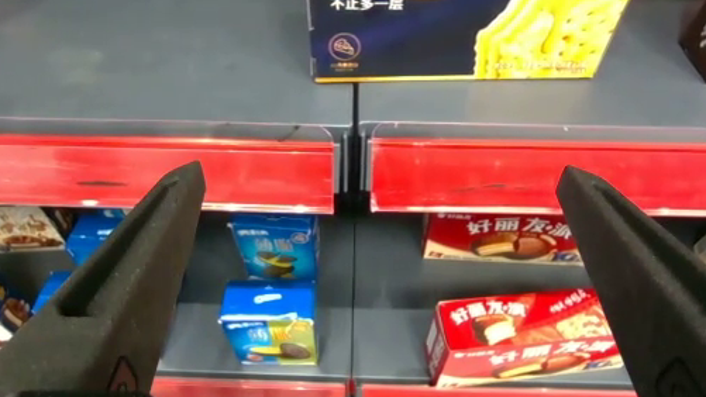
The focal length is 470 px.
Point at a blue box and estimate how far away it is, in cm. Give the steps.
Pixel: (276, 237)
Edges: (238, 247), (317, 247)
Apparent size = 317 − 238 = 79 px
Real size ≈ 10.4 cm
Distance = focal length × real size / apparent size = 470 × 10.4 / 79 = 61.9 cm
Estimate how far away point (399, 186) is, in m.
0.254
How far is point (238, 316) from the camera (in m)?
0.497
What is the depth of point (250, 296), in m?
0.507
